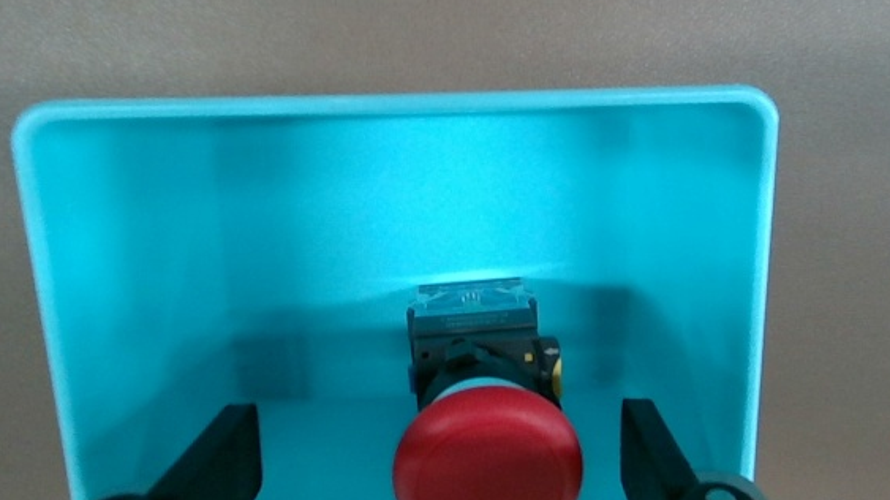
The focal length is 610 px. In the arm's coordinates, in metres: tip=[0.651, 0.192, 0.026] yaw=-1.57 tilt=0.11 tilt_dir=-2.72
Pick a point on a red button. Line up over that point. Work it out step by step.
Red button: pixel (489, 470)
Going straight down, the gripper lands at: (443, 415)
Offset right in the image: about 0.010 m
Offset up in the image: about 0.014 m, ignoring height (the point only appears below the landing spot because of the viewpoint)
Image right, in the arm's axes = (cos(yaw), sin(yaw)) = (cos(-1.57), sin(-1.57)) = (0.001, -1.000)
Image up, in the arm's axes = (-sin(yaw), cos(yaw)) = (1.000, 0.001)
Move = offset right * image right + offset up * image up = 0.010 * (0.001, -1.000) + 0.014 * (1.000, 0.001) = (0.014, -0.010) m
New position = tip + move = (0.651, 0.192) + (0.014, -0.010) = (0.665, 0.182) m
Distance to move = sqrt(0.014^2 + (-0.010)^2) = 0.017 m
Lined up to begin with (within 0.02 m)? 0.017 < 0.02, so yes
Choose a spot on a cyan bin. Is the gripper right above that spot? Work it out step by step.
Cyan bin: pixel (195, 227)
Going straight down, the gripper lands at: (443, 415)
Offset right in the image: about -0.070 m
Offset up in the image: about 0.048 m
Image right, in the arm's axes = (cos(yaw), sin(yaw)) = (cos(-1.57), sin(-1.57)) = (0.001, -1.000)
Image up, in the arm's axes = (-sin(yaw), cos(yaw)) = (1.000, 0.001)
Move = offset right * image right + offset up * image up = -0.070 * (0.001, -1.000) + 0.048 * (1.000, 0.001) = (0.048, 0.070) m
New position = tip + move = (0.651, 0.192) + (0.048, 0.070) = (0.699, 0.262) m
Distance to move = sqrt(0.048^2 + 0.070^2) = 0.085 m
Lined up (within 0.02 m)? 0.085 >= 0.02, so no
